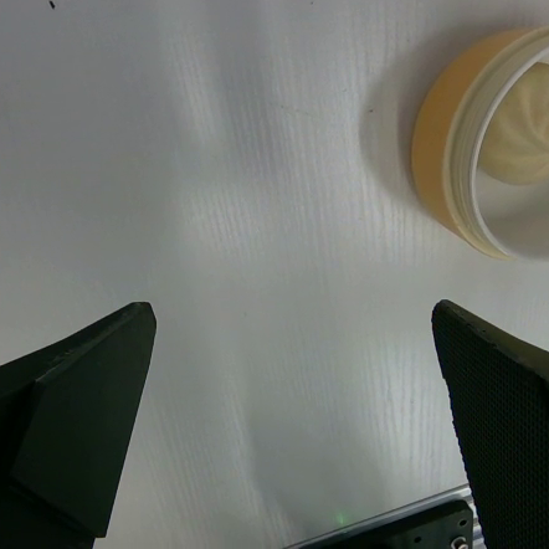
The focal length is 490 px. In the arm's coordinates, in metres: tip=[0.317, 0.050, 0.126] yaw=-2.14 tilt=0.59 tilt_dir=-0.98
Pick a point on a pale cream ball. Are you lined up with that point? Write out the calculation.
Pale cream ball: pixel (532, 139)
Spot straight below the gripper: (236, 221)
Offset right in the picture ≈ 0.134 m
Offset up in the picture ≈ 0.042 m
Picture right, in the arm's axes = (cos(yaw), sin(yaw)) = (cos(-2.14), sin(-2.14)) = (-0.539, -0.842)
Picture up, in the arm's axes = (-sin(yaw), cos(yaw)) = (0.842, -0.539)
Move = offset right × picture right + offset up × picture up = 0.134 × (-0.539, -0.842) + 0.042 × (0.842, -0.539) = (-0.037, -0.135) m
Target = tip + move = (0.317, 0.050) + (-0.037, -0.135) = (0.280, -0.085) m
Length of the move = √((-0.037)² + (-0.135)²) = 0.140 m
Lined up (within 0.02 m)? 0.140 ≥ 0.02, so no
